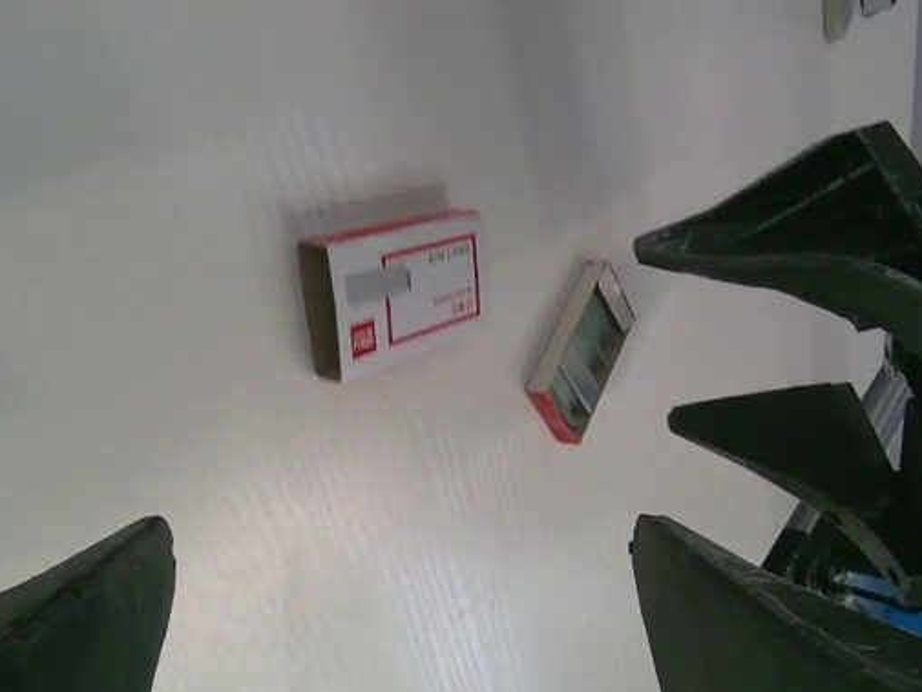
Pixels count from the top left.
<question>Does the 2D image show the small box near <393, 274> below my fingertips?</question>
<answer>No.</answer>
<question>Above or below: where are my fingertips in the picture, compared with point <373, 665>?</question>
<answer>In the picture, the fingertips are above point <373, 665>.</answer>
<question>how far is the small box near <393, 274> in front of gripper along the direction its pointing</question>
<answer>10.2 cm more.</answer>
